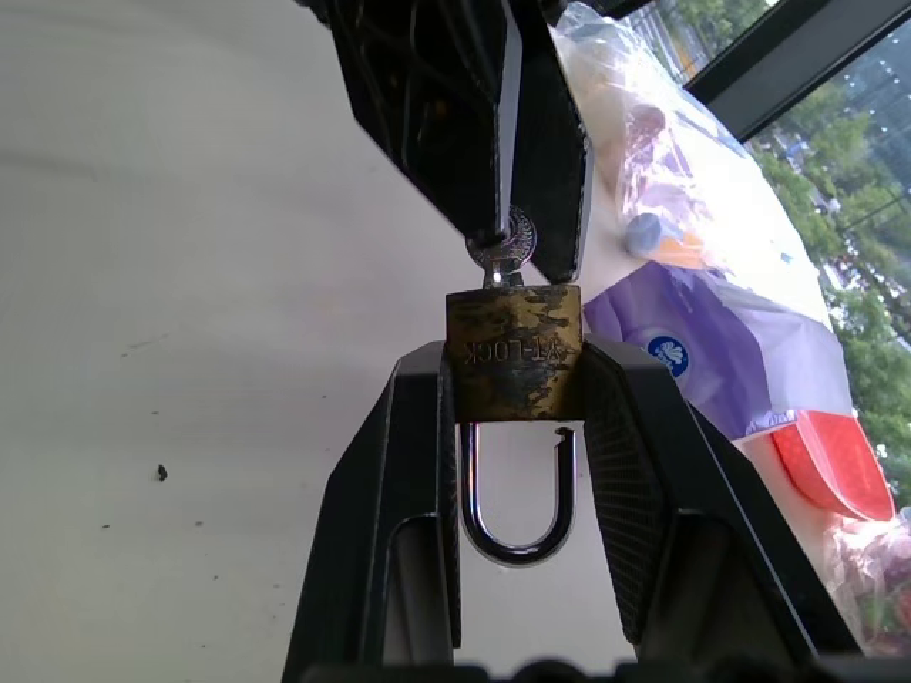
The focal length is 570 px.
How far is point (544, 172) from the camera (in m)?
0.114
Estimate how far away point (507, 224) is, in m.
0.101
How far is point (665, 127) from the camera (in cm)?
45.9
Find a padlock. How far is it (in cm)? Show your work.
Position in the image: (514, 337)
Endpoints: (512, 286), (517, 420)
Apparent size = sqrt((517 - 512)**2 + (420 - 286)**2) = 134 px
Actual size ~ 2.2 cm
Distance = focal length * actual size / apparent size = 570 * 2.2 / 134 = 9.4 cm
